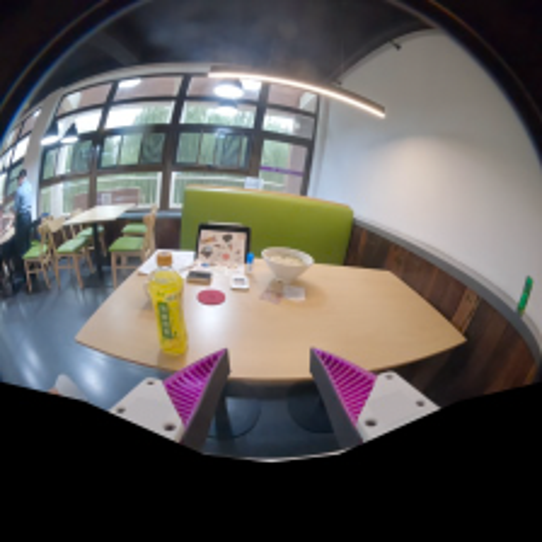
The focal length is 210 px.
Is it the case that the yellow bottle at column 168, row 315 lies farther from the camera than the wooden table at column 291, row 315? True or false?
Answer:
false
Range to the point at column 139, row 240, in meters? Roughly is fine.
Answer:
1.83
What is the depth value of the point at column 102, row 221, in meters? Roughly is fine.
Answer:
1.45
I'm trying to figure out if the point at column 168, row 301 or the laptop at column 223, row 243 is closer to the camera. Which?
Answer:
point at column 168, row 301
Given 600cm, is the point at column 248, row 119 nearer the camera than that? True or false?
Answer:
true
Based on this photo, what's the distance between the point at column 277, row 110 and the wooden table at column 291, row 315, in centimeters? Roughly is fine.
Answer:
321
